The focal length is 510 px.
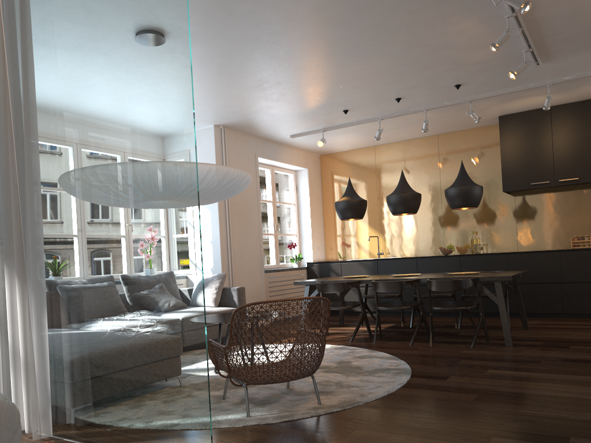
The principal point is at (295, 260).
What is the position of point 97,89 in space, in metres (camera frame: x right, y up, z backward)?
(-1.02, 0.89, -2.65)

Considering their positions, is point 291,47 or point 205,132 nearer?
point 291,47

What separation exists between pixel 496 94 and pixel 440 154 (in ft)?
6.61

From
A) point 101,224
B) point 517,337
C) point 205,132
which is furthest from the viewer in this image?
point 205,132

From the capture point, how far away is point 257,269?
743cm

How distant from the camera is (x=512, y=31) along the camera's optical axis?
14.3 ft

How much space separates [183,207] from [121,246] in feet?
1.53

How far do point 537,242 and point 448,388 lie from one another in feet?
15.2

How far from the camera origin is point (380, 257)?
28.2ft

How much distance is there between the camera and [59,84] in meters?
2.82

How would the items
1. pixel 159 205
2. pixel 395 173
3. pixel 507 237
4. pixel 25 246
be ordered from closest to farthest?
pixel 159 205
pixel 25 246
pixel 507 237
pixel 395 173

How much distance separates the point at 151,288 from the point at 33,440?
3.19 ft

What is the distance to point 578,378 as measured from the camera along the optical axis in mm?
3596

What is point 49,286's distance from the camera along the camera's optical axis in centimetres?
293

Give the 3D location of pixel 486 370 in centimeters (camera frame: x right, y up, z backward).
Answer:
(150, -86, -400)

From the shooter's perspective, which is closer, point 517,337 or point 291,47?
point 291,47

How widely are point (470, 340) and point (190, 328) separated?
12.5 ft

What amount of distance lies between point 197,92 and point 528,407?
4.36 meters

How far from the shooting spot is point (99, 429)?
2.72 metres

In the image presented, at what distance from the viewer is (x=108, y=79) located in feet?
8.53

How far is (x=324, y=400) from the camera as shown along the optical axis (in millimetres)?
3363

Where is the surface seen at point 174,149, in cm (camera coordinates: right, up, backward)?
(-56, 51, -236)
